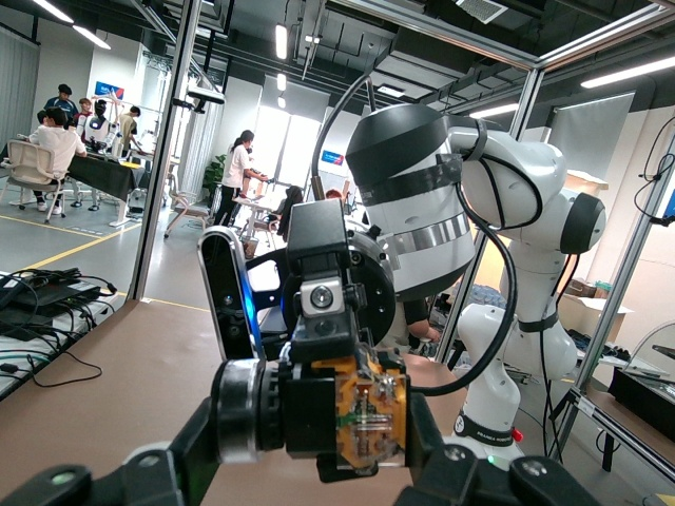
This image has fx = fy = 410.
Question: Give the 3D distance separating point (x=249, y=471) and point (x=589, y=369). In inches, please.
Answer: 64.1

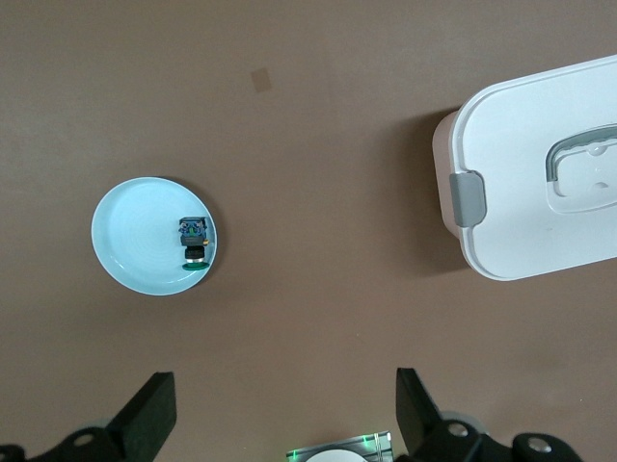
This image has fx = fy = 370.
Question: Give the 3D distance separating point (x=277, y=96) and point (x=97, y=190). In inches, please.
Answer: 11.8

